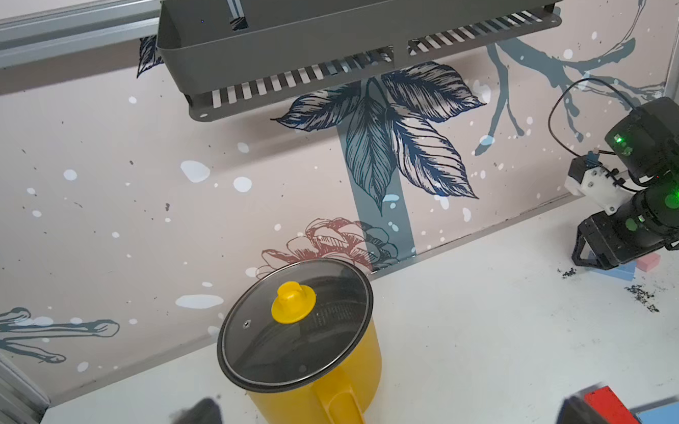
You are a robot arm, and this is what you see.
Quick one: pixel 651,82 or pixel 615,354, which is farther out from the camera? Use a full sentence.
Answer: Between pixel 615,354 and pixel 651,82, the greater distance from the camera belongs to pixel 651,82.
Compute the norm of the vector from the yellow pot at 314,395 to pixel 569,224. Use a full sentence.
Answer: The yellow pot at 314,395 and pixel 569,224 sit about 0.510 metres from each other.
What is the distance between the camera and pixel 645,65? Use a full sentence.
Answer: The distance between the lens and pixel 645,65 is 0.565 metres.
